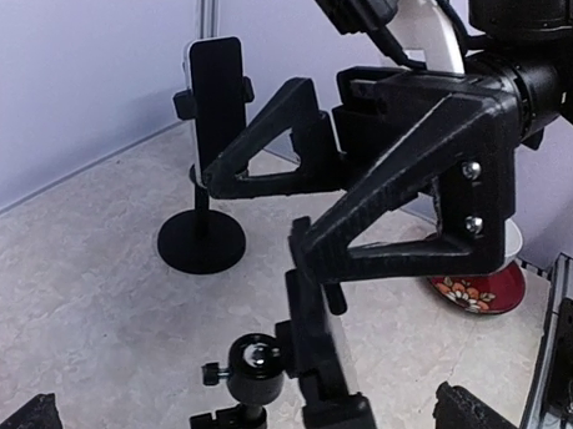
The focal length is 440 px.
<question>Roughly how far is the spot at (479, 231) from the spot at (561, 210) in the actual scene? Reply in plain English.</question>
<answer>Around 580 mm, point to point.</answer>
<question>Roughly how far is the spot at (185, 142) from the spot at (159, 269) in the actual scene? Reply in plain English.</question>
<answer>Around 323 mm, point to point.</answer>
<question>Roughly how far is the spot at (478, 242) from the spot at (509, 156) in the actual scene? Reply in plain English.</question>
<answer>Around 33 mm, point to point.</answer>
